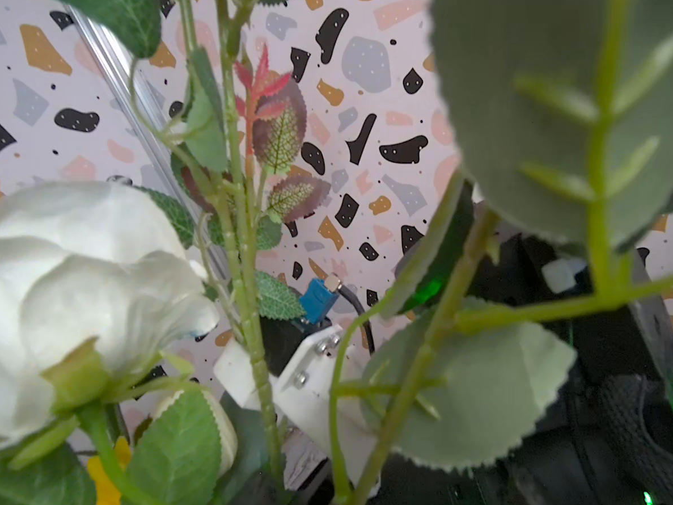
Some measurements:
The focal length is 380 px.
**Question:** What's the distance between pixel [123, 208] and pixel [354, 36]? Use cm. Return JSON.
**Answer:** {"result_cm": 37.7}

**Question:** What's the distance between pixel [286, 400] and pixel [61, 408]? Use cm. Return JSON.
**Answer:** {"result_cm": 8.2}

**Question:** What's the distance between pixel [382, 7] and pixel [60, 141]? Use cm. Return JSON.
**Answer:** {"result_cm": 42.1}

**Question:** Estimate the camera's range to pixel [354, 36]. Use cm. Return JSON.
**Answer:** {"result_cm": 42.0}

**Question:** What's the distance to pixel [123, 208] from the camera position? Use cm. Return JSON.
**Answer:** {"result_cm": 11.4}

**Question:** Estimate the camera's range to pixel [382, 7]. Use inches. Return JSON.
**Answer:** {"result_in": 15.5}

